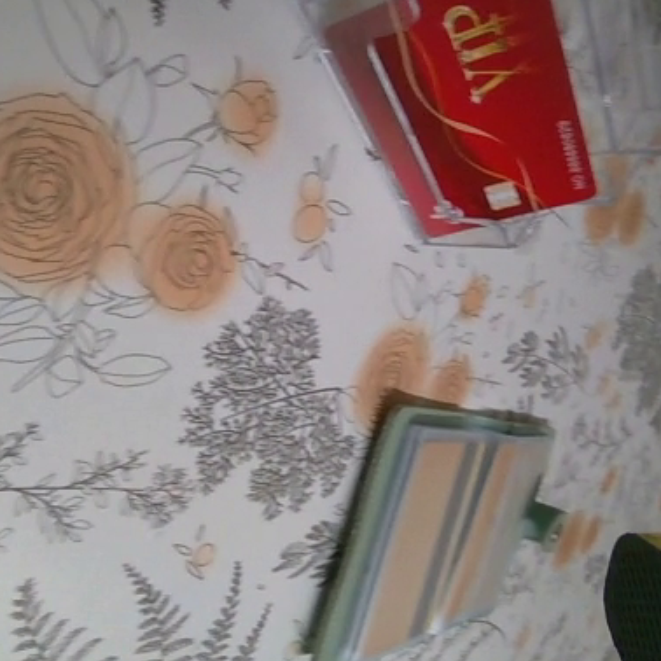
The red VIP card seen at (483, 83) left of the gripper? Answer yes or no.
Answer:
No.
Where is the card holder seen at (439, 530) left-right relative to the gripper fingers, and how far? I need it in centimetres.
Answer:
Right by 7.0 centimetres.
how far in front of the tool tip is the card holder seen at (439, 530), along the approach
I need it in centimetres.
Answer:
14.1 centimetres.
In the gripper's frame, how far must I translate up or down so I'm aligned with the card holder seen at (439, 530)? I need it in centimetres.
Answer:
Down by 12.5 centimetres.
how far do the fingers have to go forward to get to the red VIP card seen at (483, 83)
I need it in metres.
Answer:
0.122 metres.
